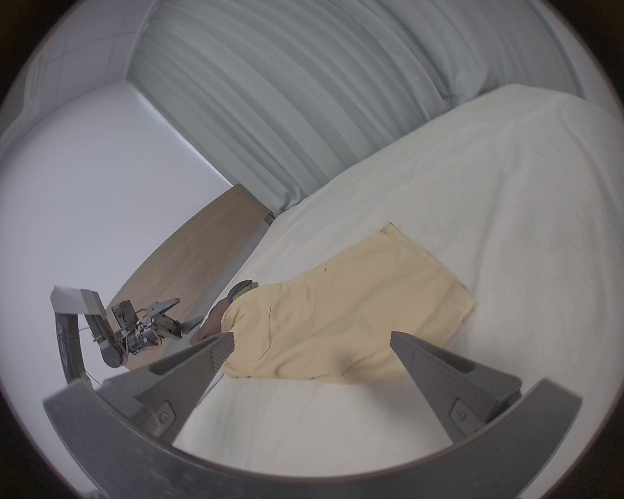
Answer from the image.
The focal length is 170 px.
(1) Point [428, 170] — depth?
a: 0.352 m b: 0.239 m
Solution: a: 0.352 m
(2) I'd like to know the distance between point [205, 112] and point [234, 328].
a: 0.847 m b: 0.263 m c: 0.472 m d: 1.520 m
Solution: d: 1.520 m
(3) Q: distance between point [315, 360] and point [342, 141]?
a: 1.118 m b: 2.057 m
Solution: a: 1.118 m
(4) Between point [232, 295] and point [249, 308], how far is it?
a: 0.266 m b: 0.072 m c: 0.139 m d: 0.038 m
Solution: a: 0.266 m
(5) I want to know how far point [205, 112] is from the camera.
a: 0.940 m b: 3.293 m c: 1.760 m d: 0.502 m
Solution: a: 0.940 m
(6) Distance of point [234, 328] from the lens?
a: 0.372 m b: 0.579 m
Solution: a: 0.372 m
